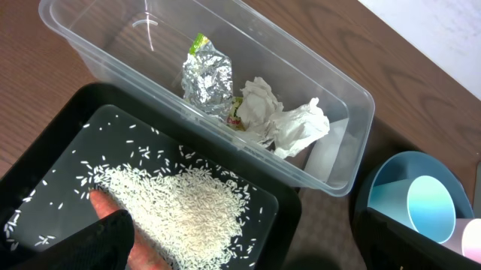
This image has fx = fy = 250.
planar end effector move to the foil wrapper: Left by 40 mm, up by 21 mm
the black tray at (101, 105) left/right from fingers: Left by 156 mm
fingertips to the light-blue cup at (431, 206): 325 mm
the black tray camera range: 269 mm
